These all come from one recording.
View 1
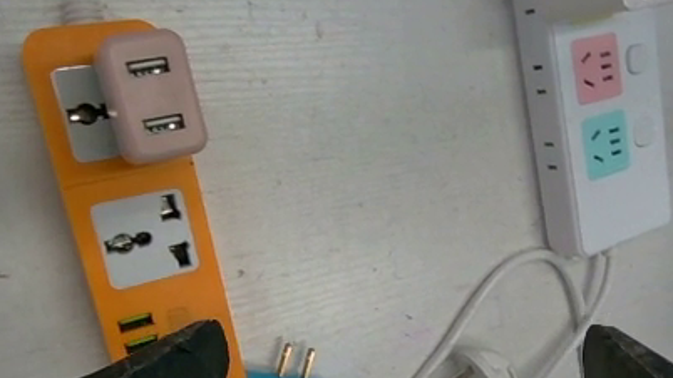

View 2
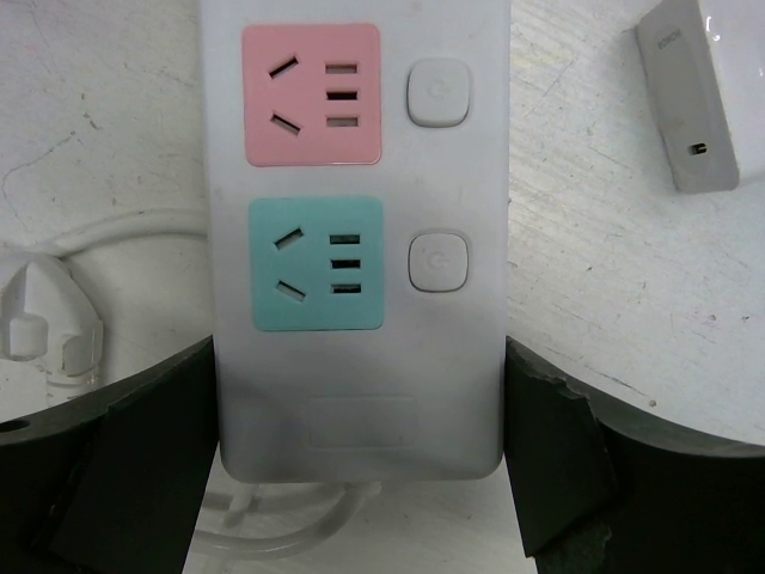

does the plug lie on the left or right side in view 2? Right.
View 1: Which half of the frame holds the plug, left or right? Left.
